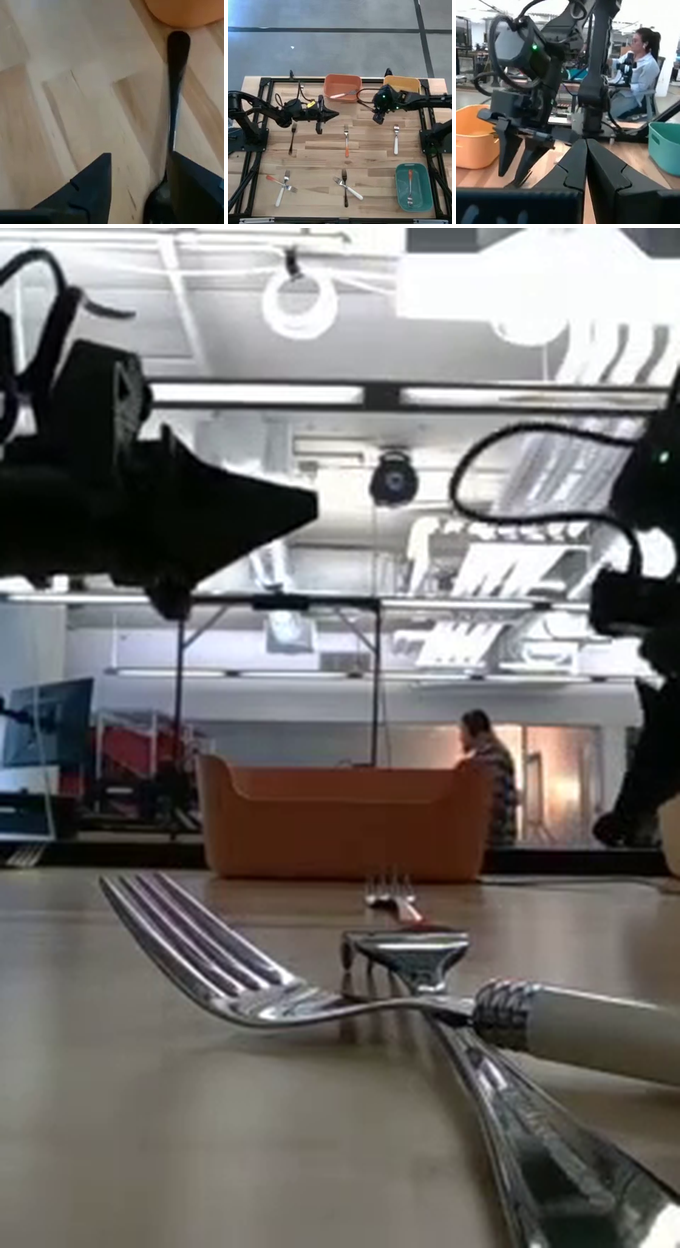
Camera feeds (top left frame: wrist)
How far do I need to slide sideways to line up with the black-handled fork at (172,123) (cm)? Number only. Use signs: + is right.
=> +2.7
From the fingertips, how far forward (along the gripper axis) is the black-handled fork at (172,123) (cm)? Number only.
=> 5.5
